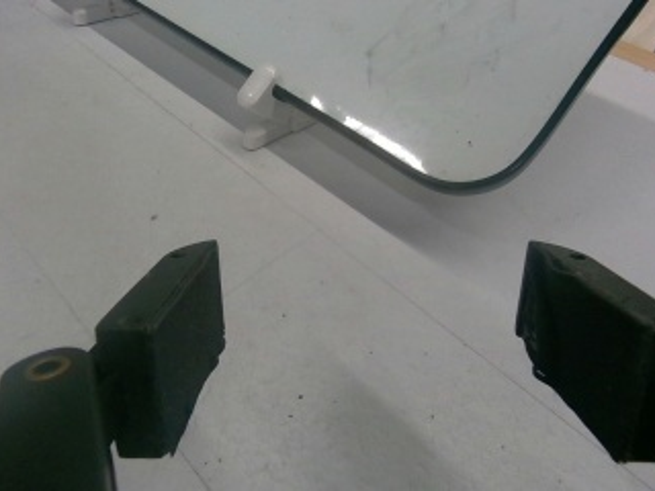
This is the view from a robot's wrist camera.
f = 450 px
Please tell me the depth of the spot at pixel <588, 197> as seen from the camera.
Maybe 8.7 inches.
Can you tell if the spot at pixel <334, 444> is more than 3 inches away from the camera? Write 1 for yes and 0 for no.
1
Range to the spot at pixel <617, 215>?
Maybe 8.5 inches.
